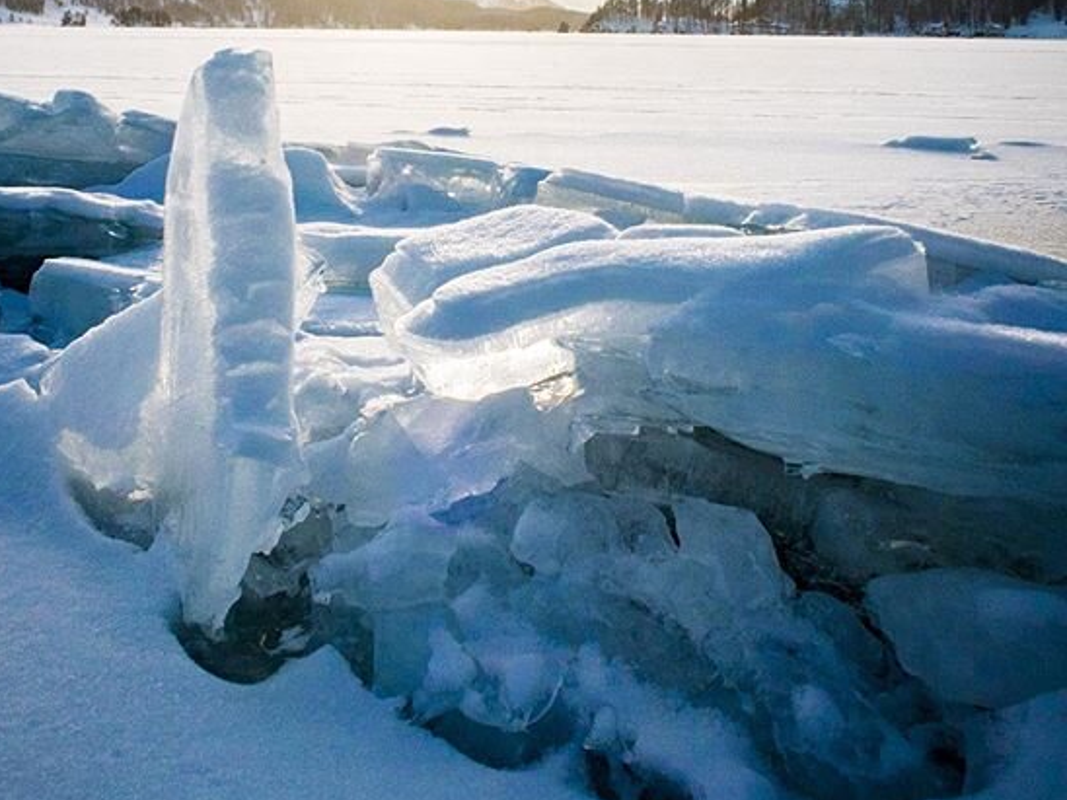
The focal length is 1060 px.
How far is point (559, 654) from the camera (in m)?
1.287
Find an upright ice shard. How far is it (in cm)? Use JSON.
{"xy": [222, 335], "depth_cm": 129.2}
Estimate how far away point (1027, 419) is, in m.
1.278
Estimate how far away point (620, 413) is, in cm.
129.6
